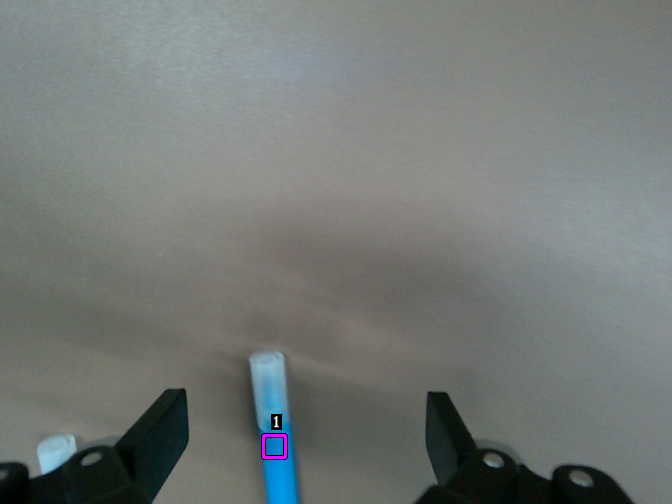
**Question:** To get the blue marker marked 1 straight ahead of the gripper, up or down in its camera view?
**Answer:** Down.

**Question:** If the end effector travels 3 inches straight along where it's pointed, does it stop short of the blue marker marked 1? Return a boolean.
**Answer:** False

